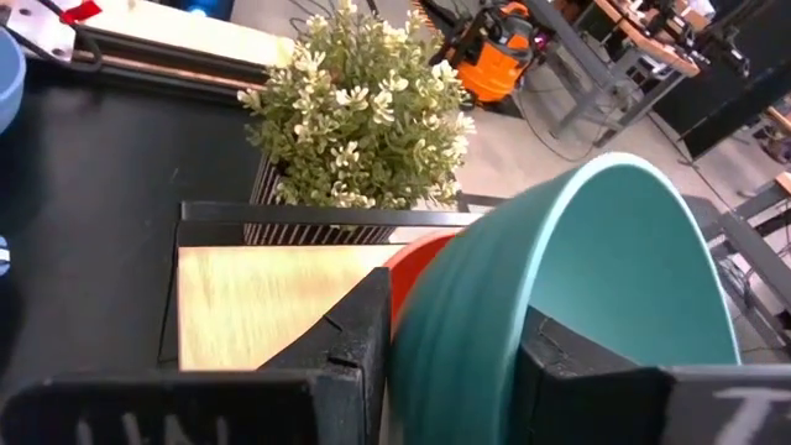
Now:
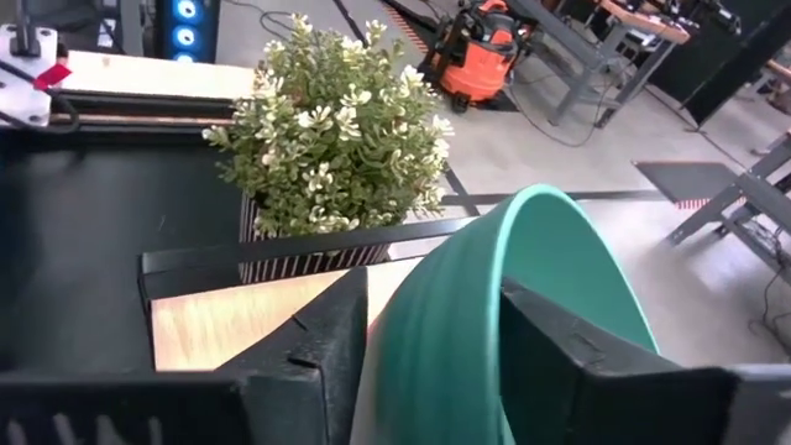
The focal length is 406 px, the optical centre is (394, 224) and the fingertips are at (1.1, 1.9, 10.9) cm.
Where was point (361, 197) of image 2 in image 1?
[381, 179]
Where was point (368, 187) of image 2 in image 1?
[388, 170]
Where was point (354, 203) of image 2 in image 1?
[372, 184]
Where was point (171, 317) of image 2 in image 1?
[196, 265]
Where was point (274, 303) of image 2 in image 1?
[291, 268]
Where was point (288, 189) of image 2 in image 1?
[313, 161]
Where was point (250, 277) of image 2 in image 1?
[256, 237]
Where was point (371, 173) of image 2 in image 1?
[393, 158]
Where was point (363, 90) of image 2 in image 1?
[401, 78]
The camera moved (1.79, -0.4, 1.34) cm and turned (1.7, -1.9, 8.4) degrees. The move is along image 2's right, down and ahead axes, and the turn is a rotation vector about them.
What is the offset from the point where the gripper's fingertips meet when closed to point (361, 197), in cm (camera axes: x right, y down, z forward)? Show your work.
Same point in image 1: (381, 179)
Lens distortion: small
Without the rotation = (381, 179) rotated by (-1.7, 1.9, -8.4) degrees = (389, 193)
Shift in x = 389 − 361 = 28 px
Pixels from centre = 389 − 394 = -5 px
Depth = (focal length × move right − pixels from centre × move ahead) / shift = (406 × 1.79 − (-5) × 1.34) / 28 = (726.74 − (-6.7)) / 28 = 733.44 / 28 = 26.2 cm
Right of the camera = (x − centre x) × depth / focal length = (361 − 394) × 26.2 / 406 = -2.1 cm
Down from the camera = (y − centre y) × depth / focal length = (197 − 224) × 26.2 / 406 = -1.7 cm
From the fingertips = (right, down, depth) − fingertips = (-2.1, -1.7, 26.2) − (1.1, 1.9, 10.9) = (-3.2, -3.6, 15.3) cm
Is that point where the fingertips would close? no
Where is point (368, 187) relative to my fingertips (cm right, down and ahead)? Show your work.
Same point in image 1: (388, 170)
Lens distortion: small
Without the rotation = (388, 170) rotated by (-1.7, 1.9, -8.4) degrees = (394, 183)
Shift in x = 394 − 368 = 26 px
Pixels from centre = 394 − 394 = 0 px
Depth = (focal length × move right − pixels from centre × move ahead) / shift = (406 × 1.79 − 0 × 1.34) / 26 = (726.74 − 0) / 26 = 726.74 / 26 = 28.0 cm
Right of the camera = (x − centre x) × depth / focal length = (368 − 394) × 28.0 / 406 = -1.8 cm
Down from the camera = (y − centre y) × depth / focal length = (187 − 224) × 28.0 / 406 = -2.6 cm
From the fingertips = (right, down, depth) − fingertips = (-1.8, -2.6, 28.0) − (1.1, 1.9, 10.9) = (-2.9, -4.5, 17.1) cm
Is that point where the fingertips would close? no
